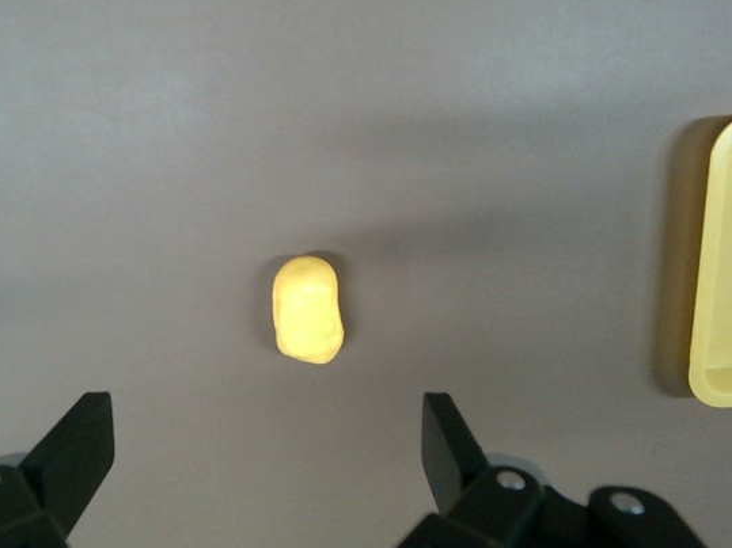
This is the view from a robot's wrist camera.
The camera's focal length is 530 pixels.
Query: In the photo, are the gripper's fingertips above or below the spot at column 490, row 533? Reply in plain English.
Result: The gripper's fingertips appear above the spot at column 490, row 533 in the photo.
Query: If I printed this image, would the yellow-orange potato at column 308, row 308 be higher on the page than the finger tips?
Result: Yes.
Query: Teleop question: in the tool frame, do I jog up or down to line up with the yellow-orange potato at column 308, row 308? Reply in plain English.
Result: For pointing at the yellow-orange potato at column 308, row 308, the required vertical shift in the gripper frame is down.
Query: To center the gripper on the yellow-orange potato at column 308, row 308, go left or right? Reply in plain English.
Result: Aligning the TCP with the yellow-orange potato at column 308, row 308 requires a shift to the right.
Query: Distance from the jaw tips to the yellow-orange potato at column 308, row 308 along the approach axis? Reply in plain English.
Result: Along the gripper's pointing direction, the yellow-orange potato at column 308, row 308 lies ahead of the fingertips by 0.250m.
